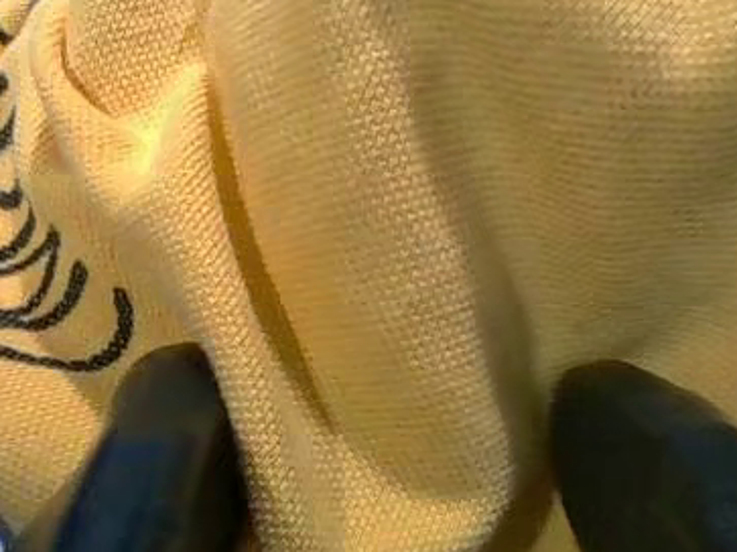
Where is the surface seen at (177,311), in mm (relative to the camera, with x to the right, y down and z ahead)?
(-21, 4, 90)

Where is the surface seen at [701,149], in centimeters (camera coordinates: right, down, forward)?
(3.2, -1.2, 8.2)

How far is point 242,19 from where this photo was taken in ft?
0.277

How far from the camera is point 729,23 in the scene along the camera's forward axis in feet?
0.254

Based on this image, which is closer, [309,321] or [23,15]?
[309,321]

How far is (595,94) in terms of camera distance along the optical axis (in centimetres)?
8.0

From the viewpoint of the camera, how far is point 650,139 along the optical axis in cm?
8.1

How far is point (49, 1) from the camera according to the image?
0.118 metres

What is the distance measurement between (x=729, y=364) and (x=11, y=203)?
0.100 m

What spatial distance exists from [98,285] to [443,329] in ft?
0.158

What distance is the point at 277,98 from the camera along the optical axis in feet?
0.274

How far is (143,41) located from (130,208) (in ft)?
0.077

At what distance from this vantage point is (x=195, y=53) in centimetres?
10.0

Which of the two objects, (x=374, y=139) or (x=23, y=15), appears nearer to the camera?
(x=374, y=139)

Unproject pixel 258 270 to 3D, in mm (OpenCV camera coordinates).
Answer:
(-12, 0, 89)

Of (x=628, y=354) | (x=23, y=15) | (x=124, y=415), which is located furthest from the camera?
(x=23, y=15)

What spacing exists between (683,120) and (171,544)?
0.060 metres

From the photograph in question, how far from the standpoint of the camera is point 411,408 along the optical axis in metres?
0.088

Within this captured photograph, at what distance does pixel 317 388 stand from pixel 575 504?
0.103 ft

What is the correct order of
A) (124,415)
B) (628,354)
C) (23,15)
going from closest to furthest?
(124,415) → (628,354) → (23,15)

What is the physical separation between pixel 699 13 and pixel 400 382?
4.5 cm

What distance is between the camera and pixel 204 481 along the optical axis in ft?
0.236
